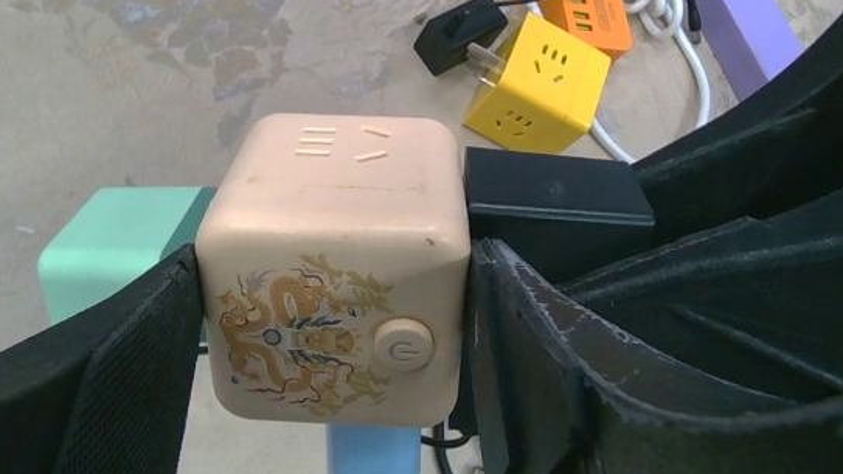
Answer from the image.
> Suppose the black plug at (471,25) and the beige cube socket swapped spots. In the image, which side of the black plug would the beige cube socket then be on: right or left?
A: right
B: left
A: right
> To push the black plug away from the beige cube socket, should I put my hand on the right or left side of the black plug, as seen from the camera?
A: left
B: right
A: left
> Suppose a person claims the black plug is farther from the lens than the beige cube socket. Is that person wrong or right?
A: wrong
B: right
B: right
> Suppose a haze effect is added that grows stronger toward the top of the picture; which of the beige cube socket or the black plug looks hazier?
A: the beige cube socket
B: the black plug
B: the black plug
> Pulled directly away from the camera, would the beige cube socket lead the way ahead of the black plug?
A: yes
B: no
B: no
